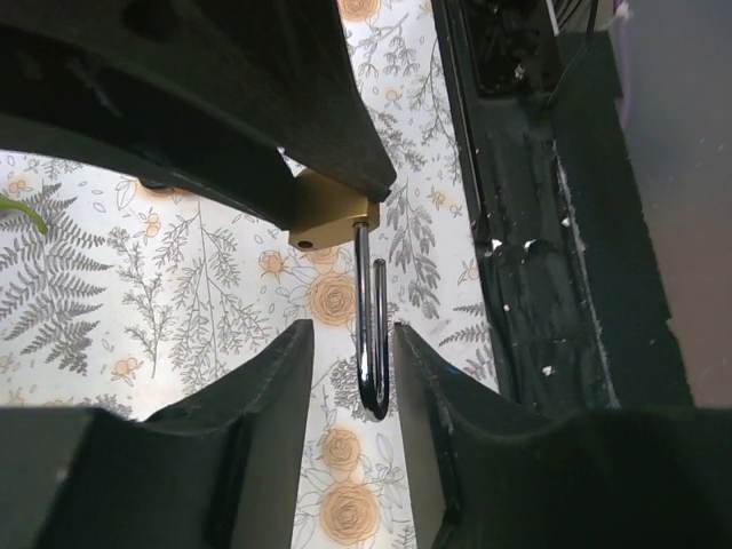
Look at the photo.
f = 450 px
> Let me know the depth of point (x=237, y=326).
It's 33.0 cm away.
> Let me know the depth of point (x=311, y=484).
It's 30.6 cm away.
> Let me know the depth of point (x=54, y=318).
It's 33.6 cm away.
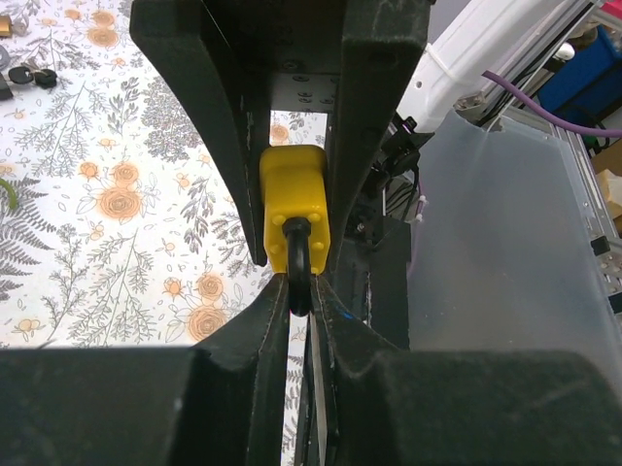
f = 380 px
> Let me know the depth of point (x=62, y=29).
It's 52.0 cm away.
> Let me know the depth of point (x=222, y=81).
It's 11.8 cm away.
> Let me know the depth of point (x=231, y=102).
It's 12.8 cm away.
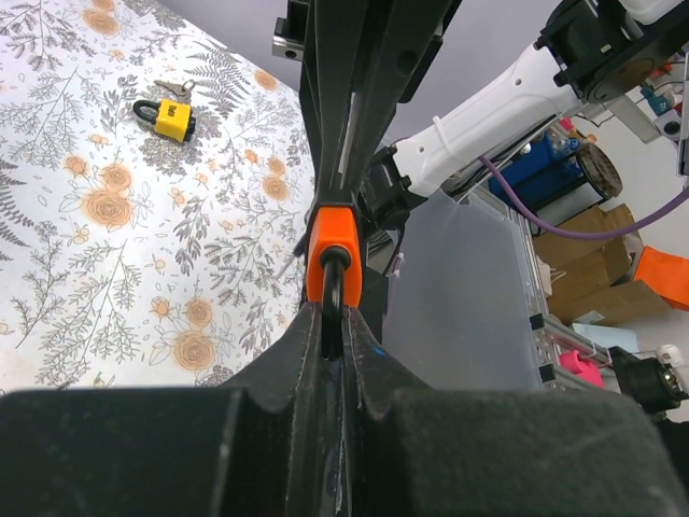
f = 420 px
> Let me know the depth of point (x=96, y=176).
It's 44.0 cm away.
> Let me know the depth of point (x=519, y=288).
It's 87.8 cm away.
> Let me know the depth of point (x=56, y=325).
It's 35.8 cm away.
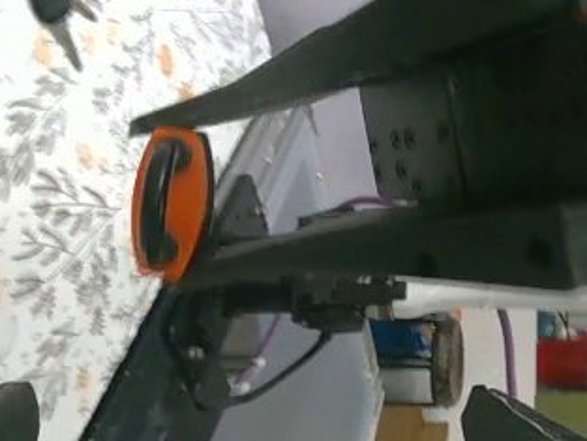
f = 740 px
> Let me know the depth of point (x=466, y=276).
It's 18.6 cm away.
> Let me know the depth of point (x=443, y=106).
It's 21.0 cm away.
> Let me know the depth of point (x=175, y=162).
It's 20.7 cm away.
